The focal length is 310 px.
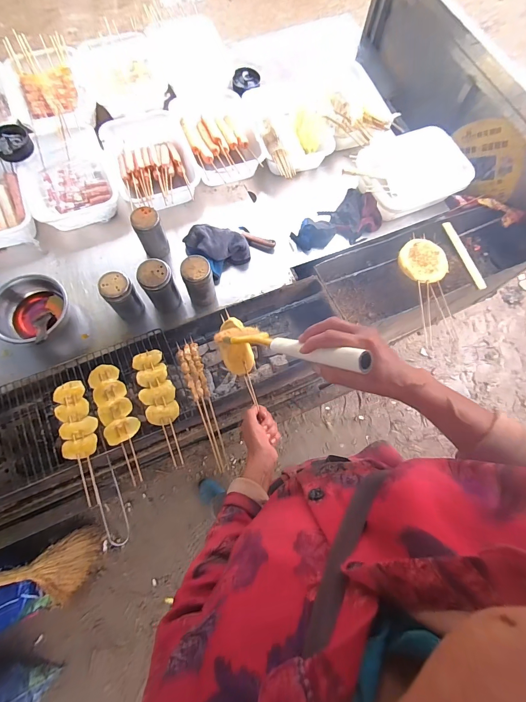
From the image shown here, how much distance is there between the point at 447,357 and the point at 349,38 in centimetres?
132.8

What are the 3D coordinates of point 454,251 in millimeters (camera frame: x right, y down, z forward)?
(500, -257, 814)

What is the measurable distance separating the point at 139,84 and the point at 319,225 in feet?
2.18

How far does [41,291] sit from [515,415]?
192.5 cm

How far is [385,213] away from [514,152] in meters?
0.34

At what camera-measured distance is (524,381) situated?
152.0cm

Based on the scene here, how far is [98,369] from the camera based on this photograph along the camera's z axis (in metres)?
0.64

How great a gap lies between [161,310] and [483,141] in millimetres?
984

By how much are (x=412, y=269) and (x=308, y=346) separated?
1.681 ft

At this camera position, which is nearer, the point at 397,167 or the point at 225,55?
the point at 397,167

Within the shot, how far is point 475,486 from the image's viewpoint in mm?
254

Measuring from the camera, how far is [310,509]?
318mm

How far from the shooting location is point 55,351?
75.5 centimetres

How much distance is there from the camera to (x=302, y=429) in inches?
55.53

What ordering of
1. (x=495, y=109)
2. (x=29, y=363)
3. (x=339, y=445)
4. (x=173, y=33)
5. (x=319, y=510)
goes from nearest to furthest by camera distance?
(x=319, y=510) → (x=29, y=363) → (x=495, y=109) → (x=173, y=33) → (x=339, y=445)

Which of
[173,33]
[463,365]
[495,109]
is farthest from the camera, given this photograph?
[463,365]

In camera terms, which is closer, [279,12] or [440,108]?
[440,108]

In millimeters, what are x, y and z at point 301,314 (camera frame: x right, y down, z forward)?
(96, -90, 769)

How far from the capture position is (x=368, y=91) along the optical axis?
0.87 metres

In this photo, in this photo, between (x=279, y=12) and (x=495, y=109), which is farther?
(x=279, y=12)

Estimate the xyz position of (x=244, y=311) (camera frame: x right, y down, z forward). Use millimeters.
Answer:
(-44, -93, 739)

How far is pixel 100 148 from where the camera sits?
799 mm

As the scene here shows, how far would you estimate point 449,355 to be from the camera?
1.52 meters
